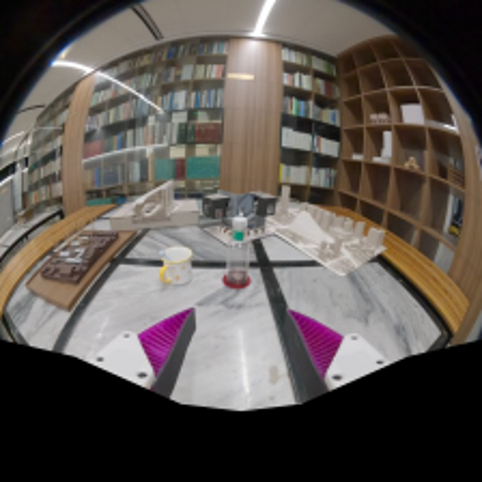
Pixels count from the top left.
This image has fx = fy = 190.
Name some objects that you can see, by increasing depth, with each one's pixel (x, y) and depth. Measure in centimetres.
white mug: [177, 261]; 51.4 cm
clear plastic bottle: [237, 259]; 51.7 cm
white architectural model: [338, 244]; 73.3 cm
white architectural model: [158, 209]; 97.2 cm

